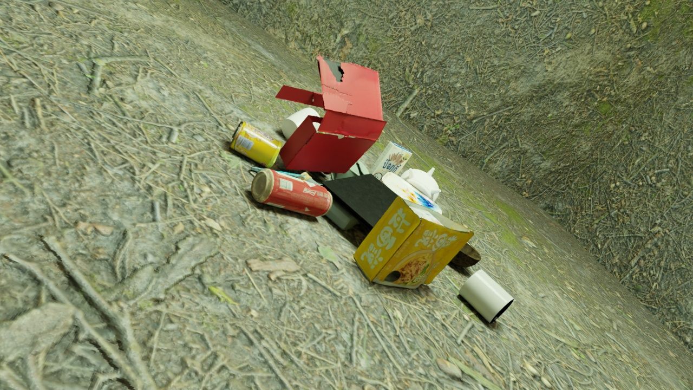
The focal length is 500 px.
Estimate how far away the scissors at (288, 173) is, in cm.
105.4
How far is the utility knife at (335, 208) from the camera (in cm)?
116.8
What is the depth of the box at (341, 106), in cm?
115.1
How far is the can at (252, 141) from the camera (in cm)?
110.8
